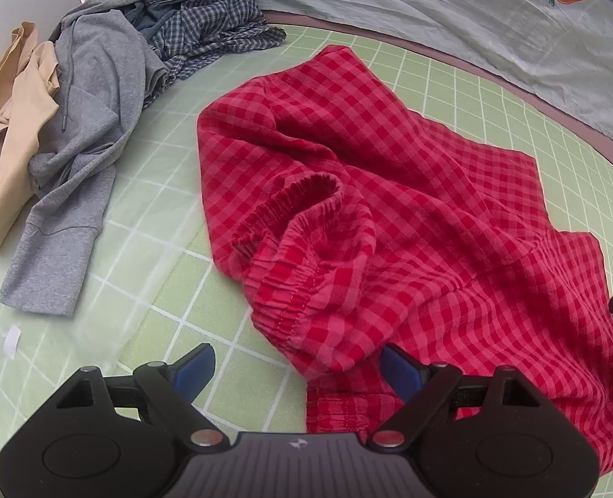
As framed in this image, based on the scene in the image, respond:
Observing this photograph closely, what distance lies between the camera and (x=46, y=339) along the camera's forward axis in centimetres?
17.1

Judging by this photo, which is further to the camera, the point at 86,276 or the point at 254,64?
the point at 254,64

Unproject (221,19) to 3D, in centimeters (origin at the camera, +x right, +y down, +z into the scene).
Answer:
(-11.8, -33.9, 34.3)

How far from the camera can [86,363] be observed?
0.552ft

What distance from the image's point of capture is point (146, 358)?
0.175 m

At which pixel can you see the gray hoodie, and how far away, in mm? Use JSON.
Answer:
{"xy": [88, 112], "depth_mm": 233}

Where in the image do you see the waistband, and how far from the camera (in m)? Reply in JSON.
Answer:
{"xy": [294, 305], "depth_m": 0.142}

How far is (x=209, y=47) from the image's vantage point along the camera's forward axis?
0.336 metres

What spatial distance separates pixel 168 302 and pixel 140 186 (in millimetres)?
117

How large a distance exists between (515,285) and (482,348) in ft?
0.167

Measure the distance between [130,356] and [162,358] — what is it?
0.084ft

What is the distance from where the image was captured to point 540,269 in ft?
0.558

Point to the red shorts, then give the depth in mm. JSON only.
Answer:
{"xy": [400, 206], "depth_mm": 200}

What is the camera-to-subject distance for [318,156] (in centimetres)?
21.3

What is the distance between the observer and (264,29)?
34.2 cm

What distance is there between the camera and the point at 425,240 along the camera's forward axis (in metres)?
0.200

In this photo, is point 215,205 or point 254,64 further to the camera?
point 254,64

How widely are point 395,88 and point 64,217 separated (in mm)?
375

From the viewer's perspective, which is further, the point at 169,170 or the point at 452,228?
the point at 169,170

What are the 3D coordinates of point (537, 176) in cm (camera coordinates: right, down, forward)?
(22.6, -7.7, 23.2)
